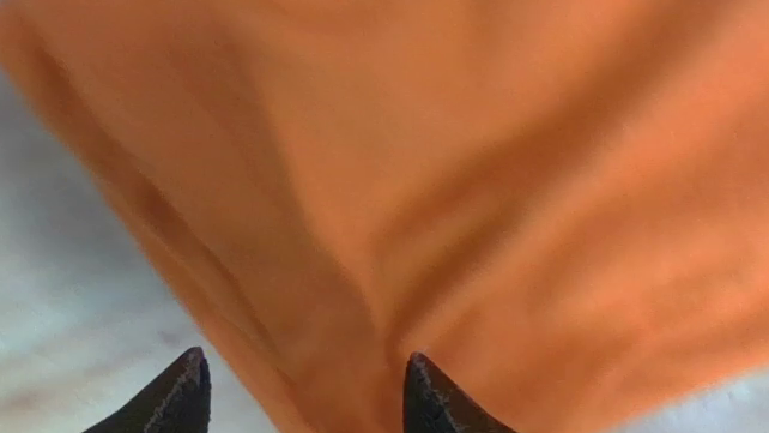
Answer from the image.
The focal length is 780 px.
What's the approach distance from the fingertips to the orange cloth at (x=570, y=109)?

Around 37 millimeters

how much do we shift the wrist sideways to center the fingers on the orange cloth

50 millimeters right

